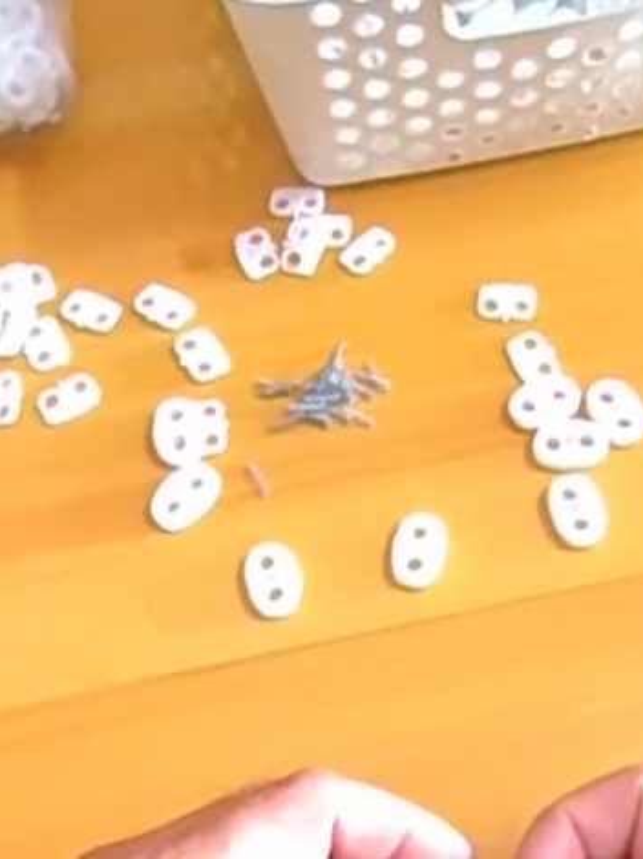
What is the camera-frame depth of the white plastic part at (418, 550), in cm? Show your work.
Opposite edges: (418, 511), (418, 590)
Actual size parallel to the image plane: about 2.4 cm
Apparent size = 590 - 511 = 79 px
Focal length: about 1340 px
Depth = focal length * actual size / apparent size = 1340 * 2.4 / 79 = 40.7 cm
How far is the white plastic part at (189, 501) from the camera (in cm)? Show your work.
Opposite edges: (153, 525), (215, 468)
Actual size parallel to the image plane: about 2.6 cm
Apparent size = sqrt((215 - 153)^2 + (525 - 468)^2) = 84 px
Depth = focal length * actual size / apparent size = 1340 * 2.6 / 84 = 41.5 cm
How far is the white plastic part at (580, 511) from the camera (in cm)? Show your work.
Opposite edges: (576, 472), (576, 549)
Actual size parallel to the image plane: about 2.3 cm
Apparent size = 549 - 472 = 77 px
Depth = focal length * actual size / apparent size = 1340 * 2.3 / 77 = 40.0 cm
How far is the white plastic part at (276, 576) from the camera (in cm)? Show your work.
Opposite edges: (272, 540), (272, 620)
Actual size parallel to the image plane: about 2.4 cm
Apparent size = 620 - 540 = 80 px
Depth = focal length * actual size / apparent size = 1340 * 2.4 / 80 = 40.2 cm
